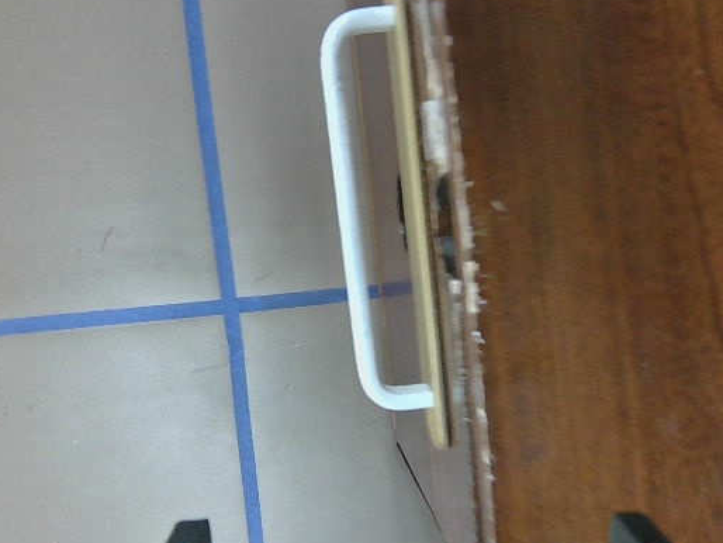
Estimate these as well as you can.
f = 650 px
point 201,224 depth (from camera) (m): 0.409
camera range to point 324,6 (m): 0.402
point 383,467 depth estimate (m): 0.450
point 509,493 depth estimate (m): 0.237
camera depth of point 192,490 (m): 0.432
